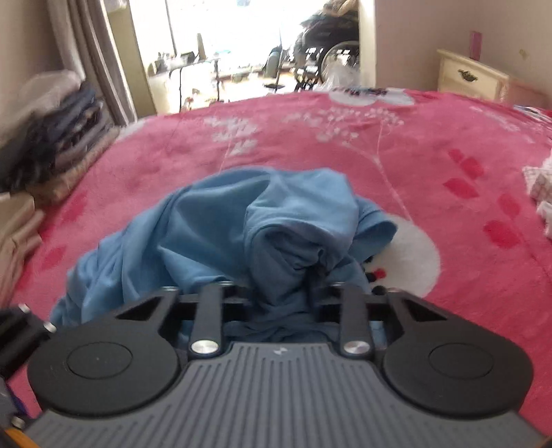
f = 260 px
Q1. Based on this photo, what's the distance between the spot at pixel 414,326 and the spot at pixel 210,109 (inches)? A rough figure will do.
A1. Close to 25 inches.

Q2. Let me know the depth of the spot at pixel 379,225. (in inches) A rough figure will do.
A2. Estimated at 7 inches.

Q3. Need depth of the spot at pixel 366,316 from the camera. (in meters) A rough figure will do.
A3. Roughly 0.07 meters.

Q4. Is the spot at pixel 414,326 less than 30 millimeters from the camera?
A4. No.

